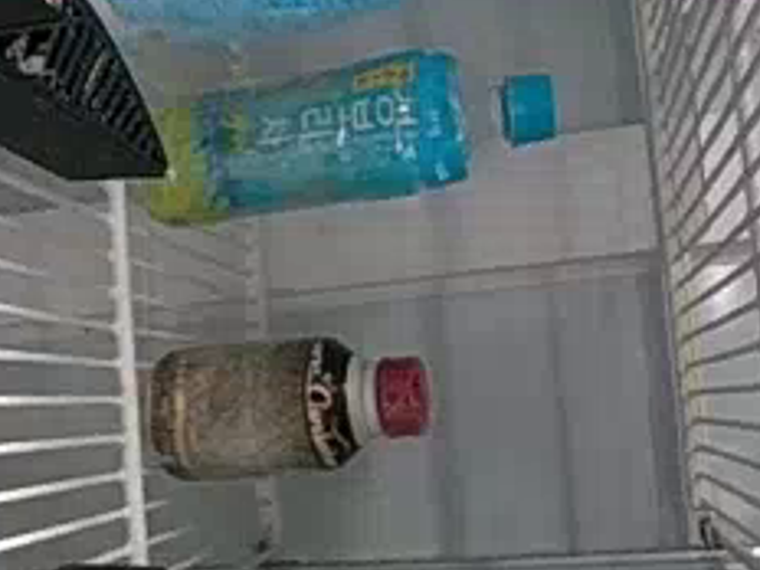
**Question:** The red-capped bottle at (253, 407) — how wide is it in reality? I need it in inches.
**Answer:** About 2.3 inches across.

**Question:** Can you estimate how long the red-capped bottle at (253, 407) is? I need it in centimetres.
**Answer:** Probably 13.2 centimetres.

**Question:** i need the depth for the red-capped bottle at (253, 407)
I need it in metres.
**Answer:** That's 0.324 metres.

